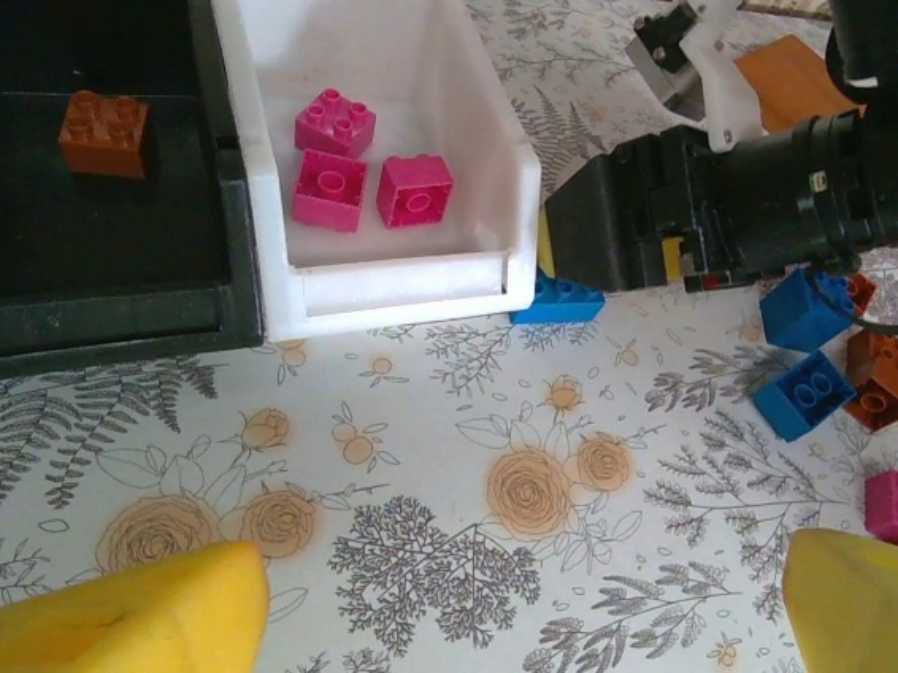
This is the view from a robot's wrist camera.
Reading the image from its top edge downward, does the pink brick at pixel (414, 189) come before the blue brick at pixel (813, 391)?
yes
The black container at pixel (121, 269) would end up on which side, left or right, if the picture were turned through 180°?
right
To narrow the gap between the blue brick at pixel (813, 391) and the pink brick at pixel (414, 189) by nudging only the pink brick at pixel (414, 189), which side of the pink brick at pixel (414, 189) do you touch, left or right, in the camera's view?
left
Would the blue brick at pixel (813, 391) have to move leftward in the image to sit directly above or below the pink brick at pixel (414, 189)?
yes
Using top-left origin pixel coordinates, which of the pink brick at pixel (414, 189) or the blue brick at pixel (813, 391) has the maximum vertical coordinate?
the blue brick
